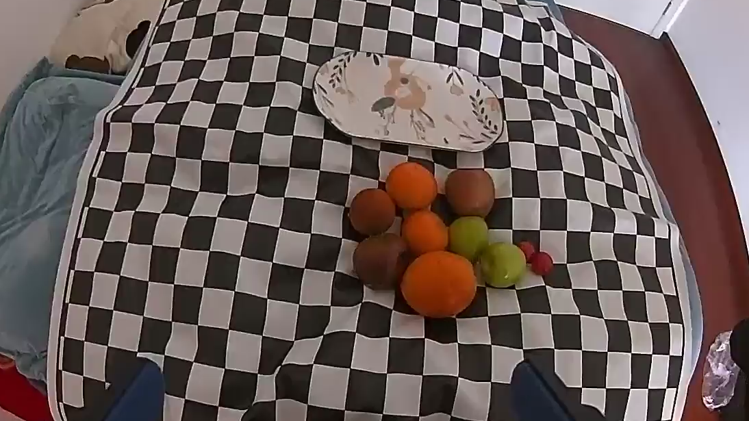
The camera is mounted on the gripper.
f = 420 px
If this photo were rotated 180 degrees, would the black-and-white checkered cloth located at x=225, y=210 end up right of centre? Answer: yes
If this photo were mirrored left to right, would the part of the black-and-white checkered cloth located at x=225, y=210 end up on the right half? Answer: yes
